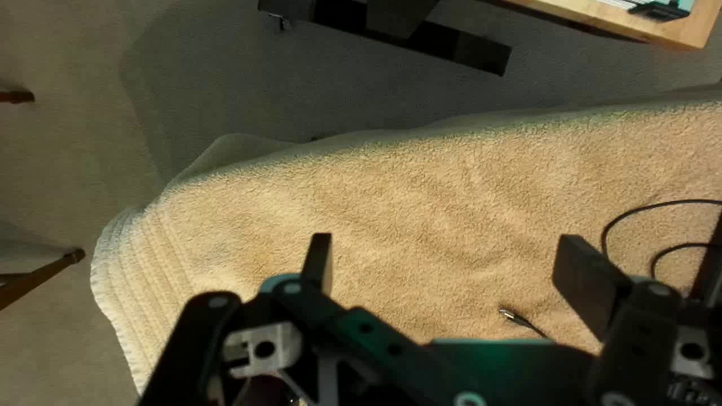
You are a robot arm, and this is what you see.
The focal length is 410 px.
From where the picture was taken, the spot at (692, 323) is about 11 centimetres away.
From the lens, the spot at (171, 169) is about 117 centimetres away.
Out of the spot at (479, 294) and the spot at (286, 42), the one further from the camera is the spot at (286, 42).
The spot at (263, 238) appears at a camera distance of 43 centimetres.
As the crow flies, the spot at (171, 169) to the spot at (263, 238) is 87 centimetres.
